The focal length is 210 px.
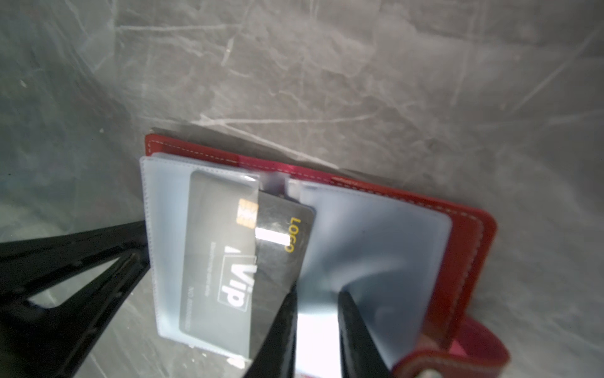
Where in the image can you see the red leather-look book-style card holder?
(464, 261)

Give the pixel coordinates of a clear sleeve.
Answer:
[164, 229]

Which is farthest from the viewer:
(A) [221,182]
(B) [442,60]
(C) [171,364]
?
(C) [171,364]

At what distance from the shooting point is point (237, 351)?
0.367ft

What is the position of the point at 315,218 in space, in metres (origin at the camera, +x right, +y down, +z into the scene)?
(0.000, 0.014, 0.087)

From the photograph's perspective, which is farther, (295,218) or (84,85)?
(84,85)

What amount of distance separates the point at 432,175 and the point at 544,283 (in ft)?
0.172

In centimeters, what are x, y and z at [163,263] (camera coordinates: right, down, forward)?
(-7.9, 3.9, 10.9)

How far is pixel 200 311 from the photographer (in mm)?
112

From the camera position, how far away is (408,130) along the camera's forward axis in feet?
0.248

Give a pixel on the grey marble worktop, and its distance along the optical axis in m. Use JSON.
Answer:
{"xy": [359, 65], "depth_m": 0.075}

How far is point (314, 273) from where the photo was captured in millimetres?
92

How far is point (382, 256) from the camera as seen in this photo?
3.29 inches

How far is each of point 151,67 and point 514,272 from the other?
173 millimetres

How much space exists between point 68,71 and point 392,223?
187 millimetres

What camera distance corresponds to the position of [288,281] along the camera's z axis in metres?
0.095

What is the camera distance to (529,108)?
6.5 cm

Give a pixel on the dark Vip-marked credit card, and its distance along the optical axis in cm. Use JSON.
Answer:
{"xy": [277, 268], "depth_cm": 9.5}

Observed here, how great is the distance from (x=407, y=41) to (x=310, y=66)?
0.111 ft

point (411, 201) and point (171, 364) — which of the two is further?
point (171, 364)

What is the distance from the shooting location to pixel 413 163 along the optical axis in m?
0.077
